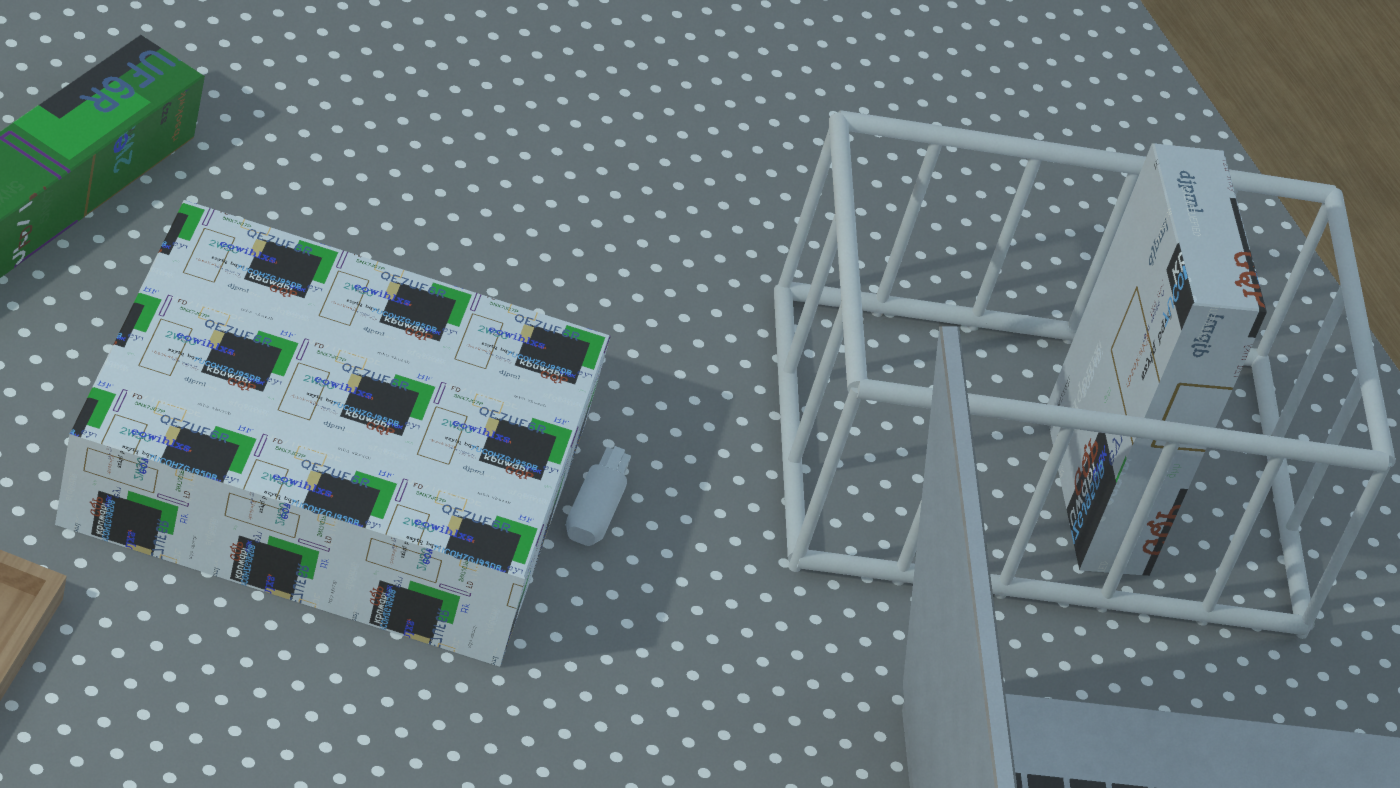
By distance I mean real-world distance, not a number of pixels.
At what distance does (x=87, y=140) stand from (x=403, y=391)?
0.210 metres

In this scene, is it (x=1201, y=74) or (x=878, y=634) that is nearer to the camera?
(x=878, y=634)

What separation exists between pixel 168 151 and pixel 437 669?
1.065 feet

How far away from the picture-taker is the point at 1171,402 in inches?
69.93

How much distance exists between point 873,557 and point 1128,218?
7.51 inches

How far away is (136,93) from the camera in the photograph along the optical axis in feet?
6.158

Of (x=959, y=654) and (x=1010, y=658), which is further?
(x=1010, y=658)

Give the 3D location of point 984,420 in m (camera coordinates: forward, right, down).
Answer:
(1.909, 0.134, 0.012)

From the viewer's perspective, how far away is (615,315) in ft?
6.245

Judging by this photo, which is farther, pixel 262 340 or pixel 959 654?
pixel 262 340

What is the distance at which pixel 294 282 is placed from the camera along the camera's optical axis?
1.787 metres

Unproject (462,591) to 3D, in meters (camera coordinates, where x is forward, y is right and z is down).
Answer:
(1.709, -0.100, 0.083)

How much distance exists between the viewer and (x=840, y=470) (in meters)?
1.864

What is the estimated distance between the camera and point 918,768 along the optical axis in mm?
1707

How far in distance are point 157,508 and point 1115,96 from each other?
62.1 centimetres

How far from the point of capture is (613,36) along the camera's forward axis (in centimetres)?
204.5

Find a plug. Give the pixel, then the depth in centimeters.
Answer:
(598, 498), 180.0 centimeters

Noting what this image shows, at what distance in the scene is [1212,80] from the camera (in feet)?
11.707
